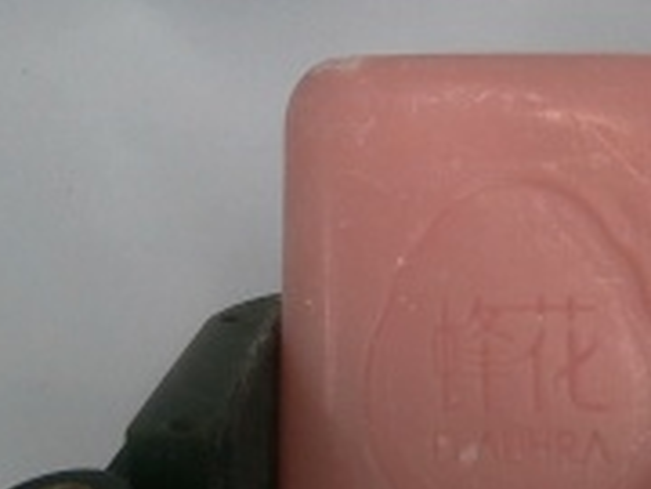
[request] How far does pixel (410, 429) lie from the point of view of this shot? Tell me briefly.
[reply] It's 8.0 cm away.
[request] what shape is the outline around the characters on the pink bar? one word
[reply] Oval
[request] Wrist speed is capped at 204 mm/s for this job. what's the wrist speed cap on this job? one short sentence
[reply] The wrist speed cap is 204 mm/s.
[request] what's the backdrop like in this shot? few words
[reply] Plain, pale grey background
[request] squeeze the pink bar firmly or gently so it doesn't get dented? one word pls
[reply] Gently
